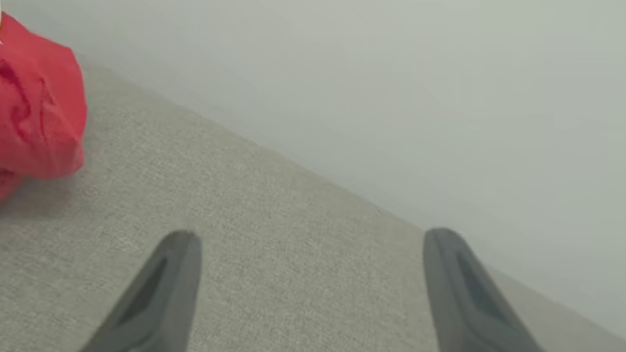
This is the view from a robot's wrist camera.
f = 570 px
Identify whichever of point 340,37 and point 341,278 lies farther from the camera. Reply in plain English.
Point 340,37.
Looking at this photo, what's the depth of point 468,223? Round it. Reply in plain English.
The depth is 66cm.
checking depth order, point 188,216 or point 451,65 nearer the camera? Reply in plain English.
The closer one is point 188,216.
What depth would a depth sensor at the camera report for point 456,27? Round it. Reply in plain English.
The camera is 57cm from point 456,27.
Camera-to-point 39,350 range? Round it. Reply in plain English.
23cm from the camera.
